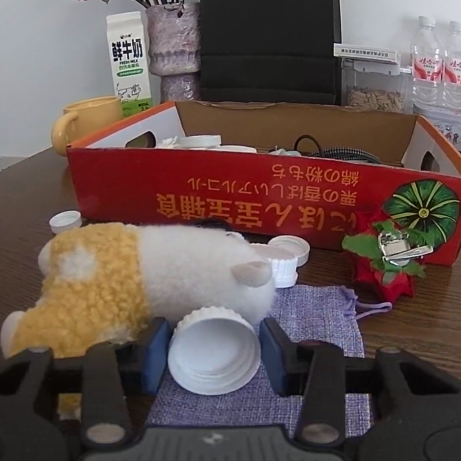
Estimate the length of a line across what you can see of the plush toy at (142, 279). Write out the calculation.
True size ≈ 10.2 cm
Endpoints: (40, 298), (261, 259)
Apparent size = √((261 − 40)² + (298 − 259)²) = 224 px
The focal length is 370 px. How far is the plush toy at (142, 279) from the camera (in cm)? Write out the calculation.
Depth = focal length × true size ÷ apparent size = 370 × 10.2 ÷ 224 = 16.8 cm
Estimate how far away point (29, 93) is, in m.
0.990
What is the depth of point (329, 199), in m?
0.239
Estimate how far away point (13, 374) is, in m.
0.076
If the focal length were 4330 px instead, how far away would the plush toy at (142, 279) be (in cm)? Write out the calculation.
Depth = focal length × true size ÷ apparent size = 4330 × 10.2 ÷ 224 = 197.2 cm
